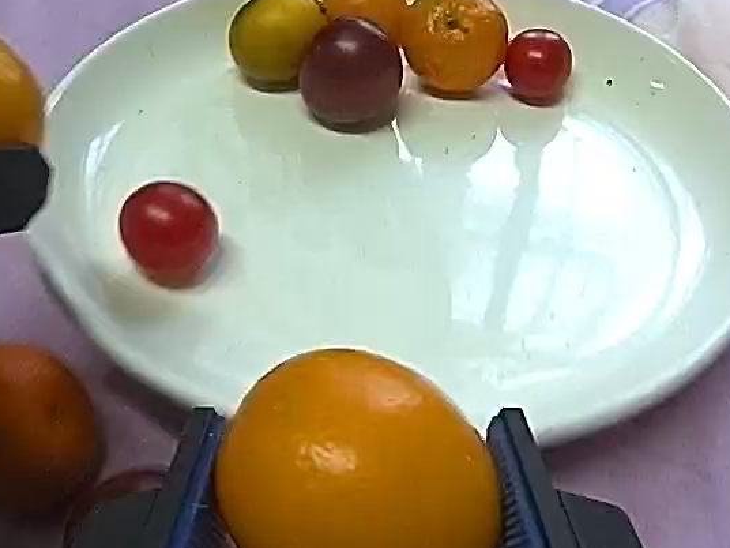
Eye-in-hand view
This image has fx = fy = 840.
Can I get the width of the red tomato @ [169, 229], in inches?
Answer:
Approx. 1.2in.
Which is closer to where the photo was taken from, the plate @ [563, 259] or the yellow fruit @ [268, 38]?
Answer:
The plate.
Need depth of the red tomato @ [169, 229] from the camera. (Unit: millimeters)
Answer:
Approx. 247mm.
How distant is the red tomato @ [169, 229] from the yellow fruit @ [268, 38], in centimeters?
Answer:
Approx. 11.2cm.
